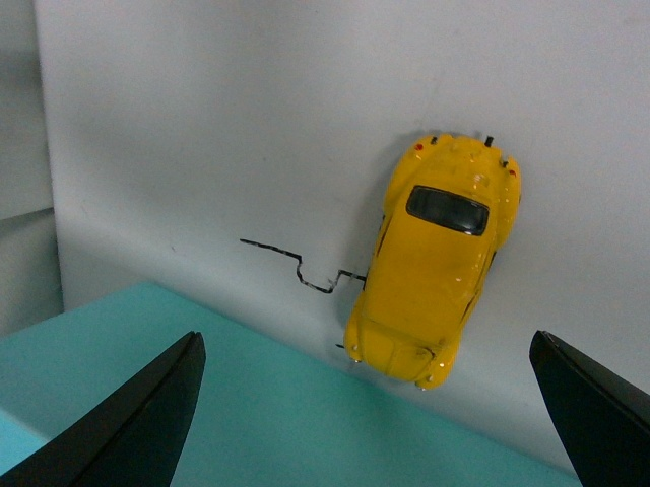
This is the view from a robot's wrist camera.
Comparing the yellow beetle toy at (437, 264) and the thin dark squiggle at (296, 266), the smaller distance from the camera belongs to the yellow beetle toy.
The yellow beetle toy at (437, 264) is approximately 1.5 in in width.
